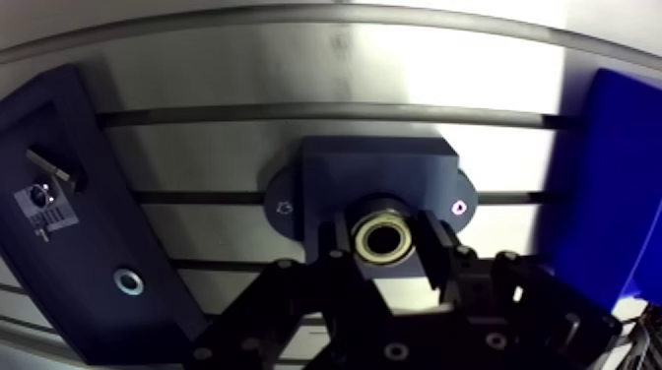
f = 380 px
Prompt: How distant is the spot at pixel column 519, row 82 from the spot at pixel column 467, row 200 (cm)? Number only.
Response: 7.2

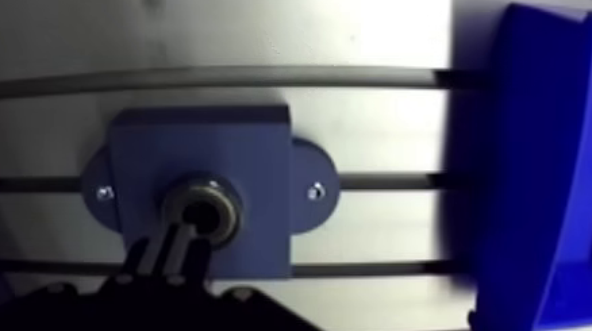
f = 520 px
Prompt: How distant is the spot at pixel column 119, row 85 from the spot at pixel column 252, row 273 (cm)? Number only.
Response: 10.4

